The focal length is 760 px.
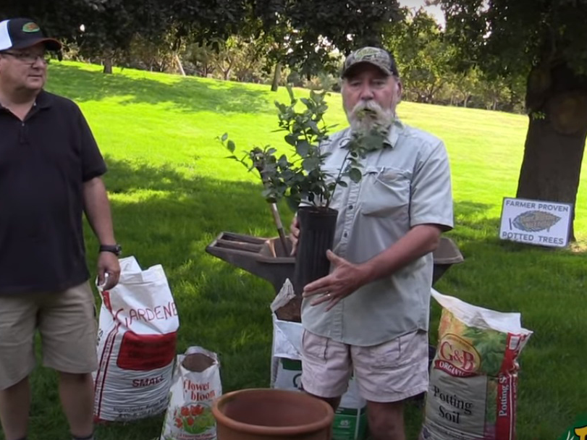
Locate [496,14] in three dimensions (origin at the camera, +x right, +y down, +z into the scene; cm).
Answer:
(183, -186, 696)

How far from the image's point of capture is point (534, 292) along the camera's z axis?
5.39m

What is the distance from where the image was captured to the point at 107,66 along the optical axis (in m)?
25.4

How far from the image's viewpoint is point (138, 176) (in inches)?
389

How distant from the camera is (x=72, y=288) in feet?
8.55

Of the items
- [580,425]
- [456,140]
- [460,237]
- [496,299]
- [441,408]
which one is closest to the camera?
[580,425]

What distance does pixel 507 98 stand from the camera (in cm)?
1106

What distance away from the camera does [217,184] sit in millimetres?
9810

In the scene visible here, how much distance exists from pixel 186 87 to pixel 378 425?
23.0 m

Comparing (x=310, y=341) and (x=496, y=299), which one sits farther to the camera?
(x=496, y=299)

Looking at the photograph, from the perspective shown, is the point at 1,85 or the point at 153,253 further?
the point at 153,253

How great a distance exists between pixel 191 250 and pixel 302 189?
12.7 ft

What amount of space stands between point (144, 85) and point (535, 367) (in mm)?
20739

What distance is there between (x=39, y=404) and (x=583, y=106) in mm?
5850

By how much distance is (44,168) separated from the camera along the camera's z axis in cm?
246

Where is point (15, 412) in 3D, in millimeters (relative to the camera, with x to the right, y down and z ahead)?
(-991, 685, 2697)

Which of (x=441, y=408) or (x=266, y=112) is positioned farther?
(x=266, y=112)

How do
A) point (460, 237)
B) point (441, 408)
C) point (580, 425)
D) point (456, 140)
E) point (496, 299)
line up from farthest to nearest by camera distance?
point (456, 140), point (460, 237), point (496, 299), point (441, 408), point (580, 425)

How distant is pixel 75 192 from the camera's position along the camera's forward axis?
8.49ft

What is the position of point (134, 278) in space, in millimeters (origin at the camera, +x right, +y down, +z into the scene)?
(-660, 244, 3145)

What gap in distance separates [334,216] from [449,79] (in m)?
8.64

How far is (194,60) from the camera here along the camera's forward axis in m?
25.9

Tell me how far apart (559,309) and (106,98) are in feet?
54.5
